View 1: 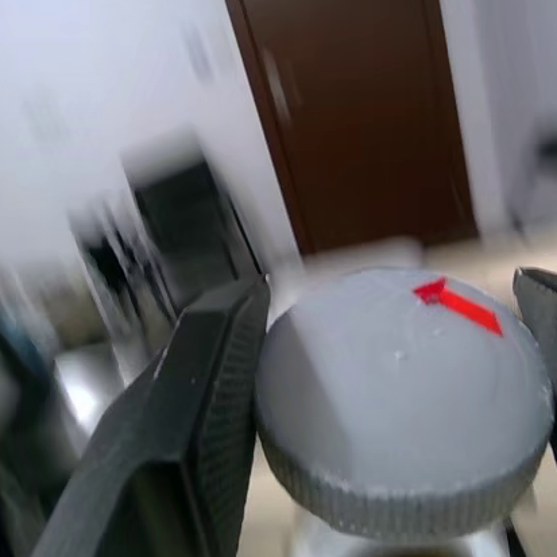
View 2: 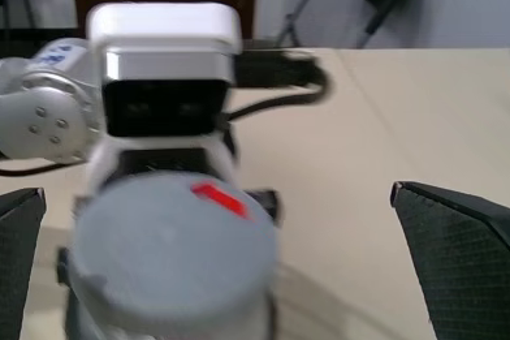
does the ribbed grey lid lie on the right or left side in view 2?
Left

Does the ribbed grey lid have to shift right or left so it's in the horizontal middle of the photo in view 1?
Left

